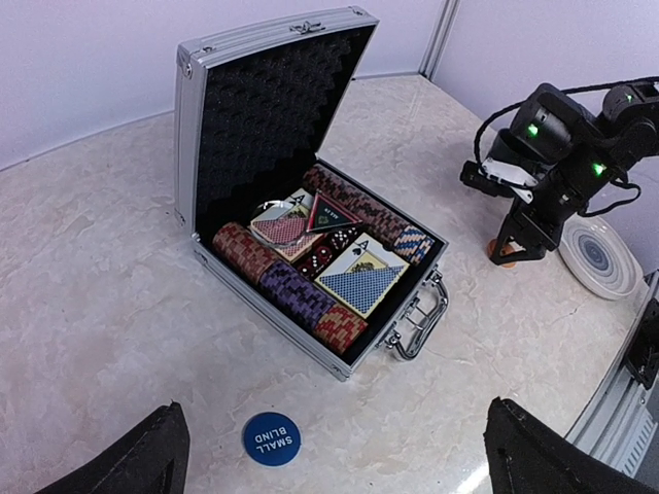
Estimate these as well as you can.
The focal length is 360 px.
The side offset from the fingertips to the blue button works out to 2 inches to the left.
To center the case on the tool axis, the gripper moves 2 inches to the left and 3 inches up.
Looking through the wrist camera, the vertical separation between the gripper's forward line and the blue button is 7 inches down.
Seen from the camera, the blue button lies at a depth of 11 inches.
